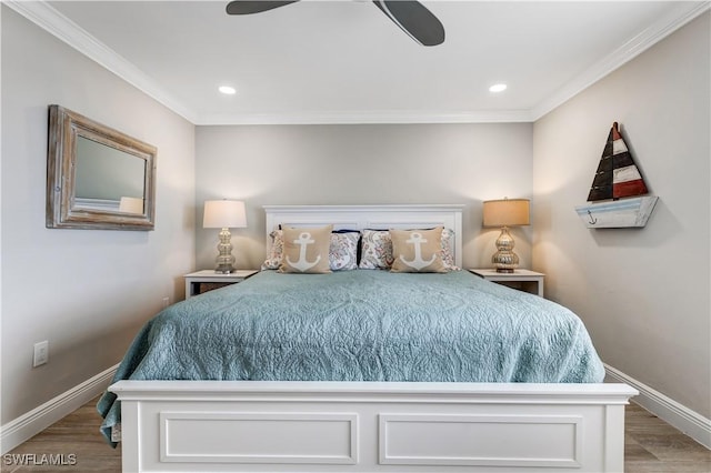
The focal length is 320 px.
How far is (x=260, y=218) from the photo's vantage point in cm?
334

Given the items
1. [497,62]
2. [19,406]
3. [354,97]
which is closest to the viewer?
[19,406]

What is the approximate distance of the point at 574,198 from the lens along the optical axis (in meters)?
2.65

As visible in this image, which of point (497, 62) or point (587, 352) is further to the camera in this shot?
point (497, 62)

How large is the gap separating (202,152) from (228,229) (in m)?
0.87

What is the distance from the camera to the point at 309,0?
1671 mm

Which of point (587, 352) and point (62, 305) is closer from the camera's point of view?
point (587, 352)

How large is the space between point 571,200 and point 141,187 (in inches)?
140

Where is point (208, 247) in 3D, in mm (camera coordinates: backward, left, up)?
(-3355, 1561, -112)

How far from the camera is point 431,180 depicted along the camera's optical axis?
10.8ft

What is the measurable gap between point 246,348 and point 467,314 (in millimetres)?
958

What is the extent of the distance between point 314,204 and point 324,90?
1.10 m

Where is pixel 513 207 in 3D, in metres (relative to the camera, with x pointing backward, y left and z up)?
(-2.90, -1.45, 0.27)

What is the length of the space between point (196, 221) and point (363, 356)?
2.75m

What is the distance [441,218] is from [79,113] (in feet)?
9.66

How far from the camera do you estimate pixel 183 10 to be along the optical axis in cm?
175

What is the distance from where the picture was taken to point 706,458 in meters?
1.54

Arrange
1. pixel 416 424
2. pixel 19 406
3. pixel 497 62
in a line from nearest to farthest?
pixel 416 424 → pixel 19 406 → pixel 497 62

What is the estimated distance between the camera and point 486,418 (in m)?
1.30

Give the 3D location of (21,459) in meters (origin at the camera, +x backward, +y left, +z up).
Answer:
(-1.53, 1.61, -1.07)

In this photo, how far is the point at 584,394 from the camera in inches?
50.0

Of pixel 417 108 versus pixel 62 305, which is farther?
pixel 417 108

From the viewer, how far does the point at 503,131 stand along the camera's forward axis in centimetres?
328
